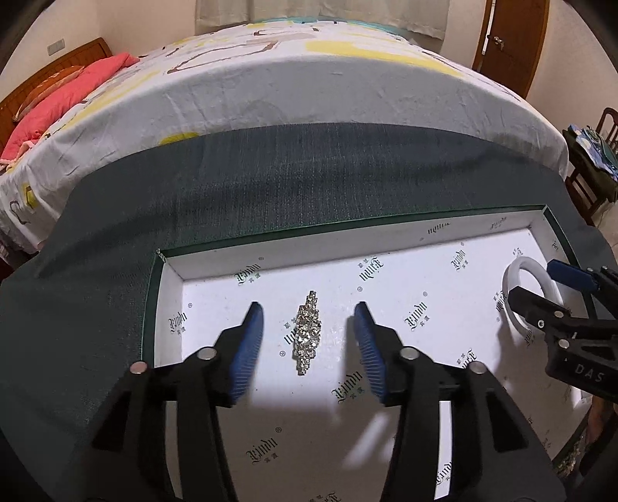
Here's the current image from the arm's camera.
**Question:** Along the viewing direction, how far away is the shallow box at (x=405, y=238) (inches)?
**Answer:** 5.7 in

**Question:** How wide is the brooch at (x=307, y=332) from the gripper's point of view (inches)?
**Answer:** 0.5 in

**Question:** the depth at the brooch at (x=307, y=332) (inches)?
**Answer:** 4.9 in

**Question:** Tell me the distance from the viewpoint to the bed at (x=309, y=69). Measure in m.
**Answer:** 0.240 m

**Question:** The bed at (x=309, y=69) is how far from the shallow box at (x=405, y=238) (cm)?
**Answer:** 24.9 cm

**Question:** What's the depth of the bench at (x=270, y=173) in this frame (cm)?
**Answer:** 21.6 cm

